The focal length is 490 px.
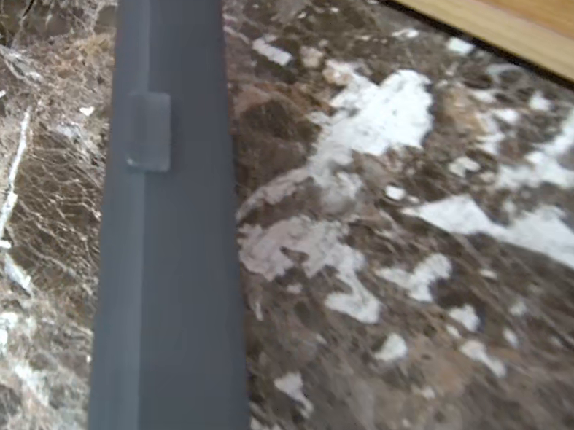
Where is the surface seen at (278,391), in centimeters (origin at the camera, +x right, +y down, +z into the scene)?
(-0.3, 4.9, 14.6)

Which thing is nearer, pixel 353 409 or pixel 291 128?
pixel 353 409

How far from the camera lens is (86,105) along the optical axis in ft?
0.66

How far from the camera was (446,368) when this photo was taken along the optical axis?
15.1 cm

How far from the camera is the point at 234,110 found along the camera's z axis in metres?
0.20

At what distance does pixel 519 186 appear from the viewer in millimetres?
180

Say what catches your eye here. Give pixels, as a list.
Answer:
- clasp (147,128)

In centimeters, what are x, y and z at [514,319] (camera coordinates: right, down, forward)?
(6.0, 2.8, 15.9)

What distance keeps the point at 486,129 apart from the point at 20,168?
17.3cm

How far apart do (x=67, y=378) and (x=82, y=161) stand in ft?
0.27

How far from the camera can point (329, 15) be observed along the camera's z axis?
0.22m

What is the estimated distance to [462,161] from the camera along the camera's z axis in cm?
18.5

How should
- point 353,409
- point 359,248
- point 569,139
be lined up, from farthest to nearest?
point 569,139, point 359,248, point 353,409

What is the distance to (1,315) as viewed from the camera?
0.506 ft

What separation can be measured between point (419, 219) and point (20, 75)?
0.18 metres

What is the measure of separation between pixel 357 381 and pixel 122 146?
9.4 centimetres

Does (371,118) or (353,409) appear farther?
(371,118)

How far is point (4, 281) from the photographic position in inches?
6.33
